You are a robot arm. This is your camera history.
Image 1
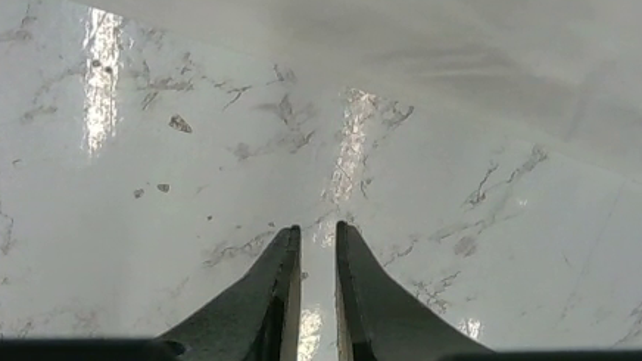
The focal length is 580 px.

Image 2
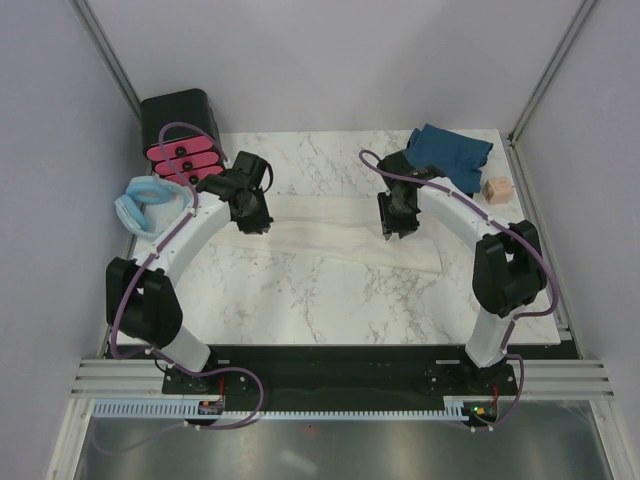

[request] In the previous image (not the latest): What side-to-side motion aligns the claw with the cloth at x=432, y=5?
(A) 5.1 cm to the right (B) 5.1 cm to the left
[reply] (A)
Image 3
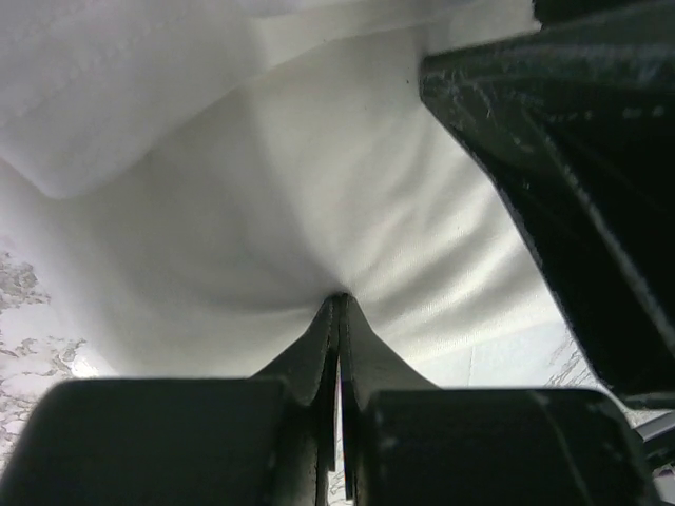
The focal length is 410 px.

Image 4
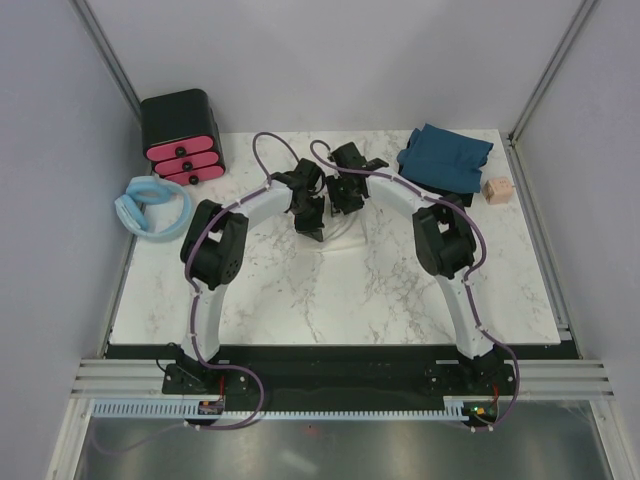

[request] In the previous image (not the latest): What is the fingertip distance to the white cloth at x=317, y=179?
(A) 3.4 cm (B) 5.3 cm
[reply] (B)
